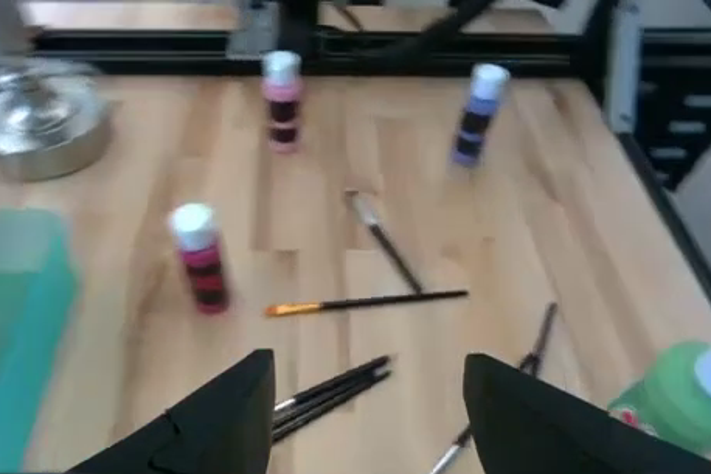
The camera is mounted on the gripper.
[request] If you covered the right half of this photo with your hand, would most of the green bottle seen at x=696, y=403 still be visible?
[reply] no
[request] Reading the camera's view from left to right, is the gripper reached after the green bottle seen at x=696, y=403?
[reply] no
